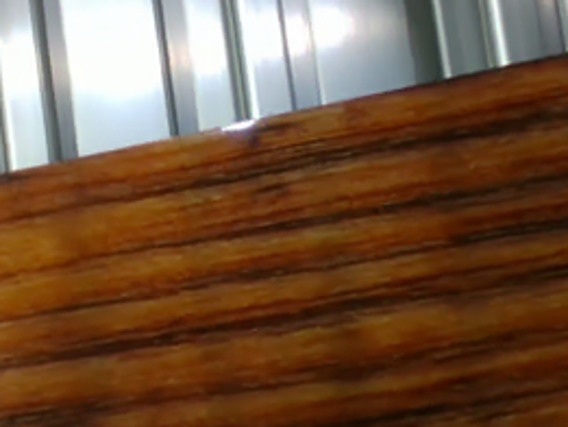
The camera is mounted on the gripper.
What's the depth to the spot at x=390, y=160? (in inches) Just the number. 12.1
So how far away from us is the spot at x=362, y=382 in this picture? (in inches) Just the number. 11.8
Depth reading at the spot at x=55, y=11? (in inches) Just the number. 12.6
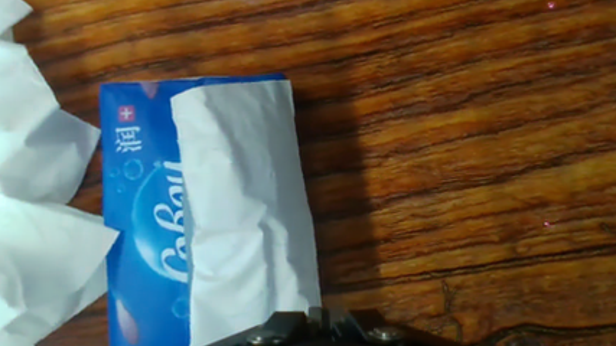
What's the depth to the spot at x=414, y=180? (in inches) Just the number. 14.8
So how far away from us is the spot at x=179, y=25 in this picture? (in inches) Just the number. 15.2
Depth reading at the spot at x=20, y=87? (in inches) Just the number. 14.7
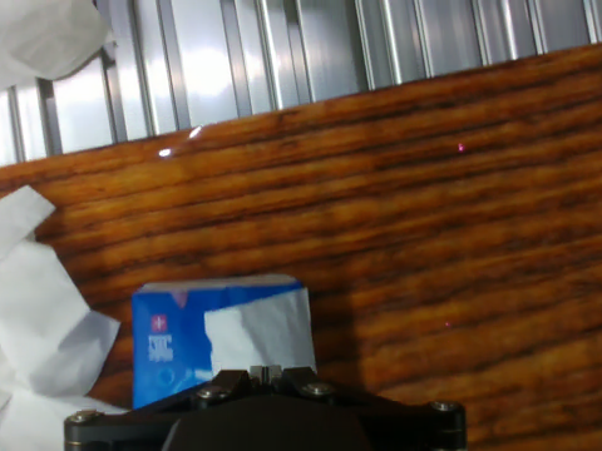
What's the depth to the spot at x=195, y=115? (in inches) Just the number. 13.9
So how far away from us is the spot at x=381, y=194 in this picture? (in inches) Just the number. 14.4
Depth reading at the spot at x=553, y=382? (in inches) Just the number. 14.7
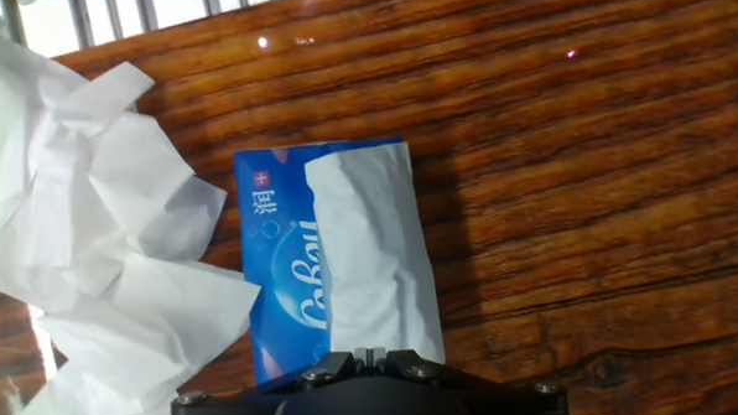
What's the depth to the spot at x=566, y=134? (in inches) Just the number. 14.0
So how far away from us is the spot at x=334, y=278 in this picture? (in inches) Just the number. 11.6
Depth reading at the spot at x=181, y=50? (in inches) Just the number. 13.7
